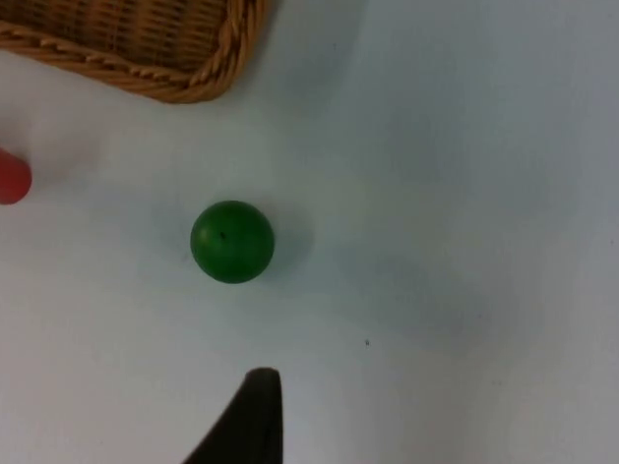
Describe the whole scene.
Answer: A pale, mostly empty surface holds a green ball, with part of a brown wicker basket in the upper left corner. A red rounded object is cut off at the left edge, and a dark shape, likely part of the gripper, shows at the bottom.
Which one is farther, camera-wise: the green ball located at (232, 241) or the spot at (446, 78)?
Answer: The spot at (446, 78).
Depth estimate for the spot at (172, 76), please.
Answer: ~12.6in.
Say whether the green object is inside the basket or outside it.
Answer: Outside the basket
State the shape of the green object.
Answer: The green object is round like a ball.
